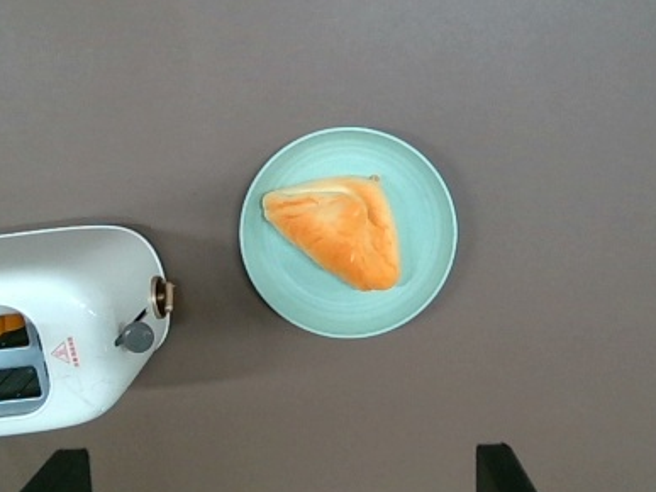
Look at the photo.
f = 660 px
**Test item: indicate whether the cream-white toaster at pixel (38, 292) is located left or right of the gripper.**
Left, as far as I can tell.

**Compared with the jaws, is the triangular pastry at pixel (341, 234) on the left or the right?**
The answer is right.

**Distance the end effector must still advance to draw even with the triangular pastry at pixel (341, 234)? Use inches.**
I'd say 16.8 inches.

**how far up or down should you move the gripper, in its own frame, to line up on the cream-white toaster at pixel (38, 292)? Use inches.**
Move 1.7 inches down.

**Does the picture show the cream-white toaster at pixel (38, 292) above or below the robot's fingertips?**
In the picture, the cream-white toaster at pixel (38, 292) is above the robot's fingertips.

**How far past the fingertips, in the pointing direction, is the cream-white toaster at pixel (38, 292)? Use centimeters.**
I'd say 31.7 centimeters.

